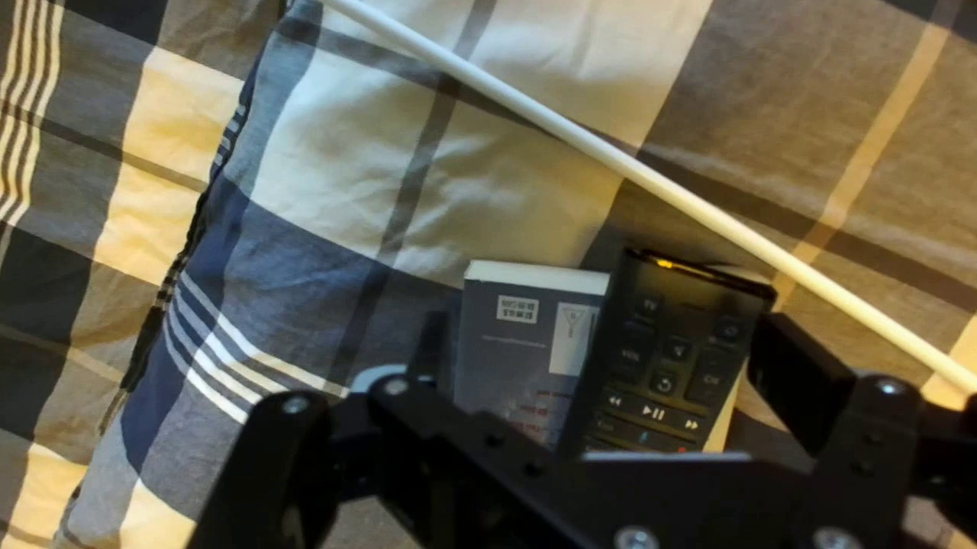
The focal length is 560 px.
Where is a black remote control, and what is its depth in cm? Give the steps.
Location: (683, 309)
Opposite edges: (592, 346), (731, 390)
Size in the image = sqrt((731 - 592)^2 + (390 - 346)^2) = 146 px
Physical size: about 4.8 cm
Distance = focal length * physical size / size in the image = 560 * 4.8 / 146 = 18.4 cm
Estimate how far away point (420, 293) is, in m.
0.238
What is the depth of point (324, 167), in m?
0.238
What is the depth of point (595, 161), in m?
0.216
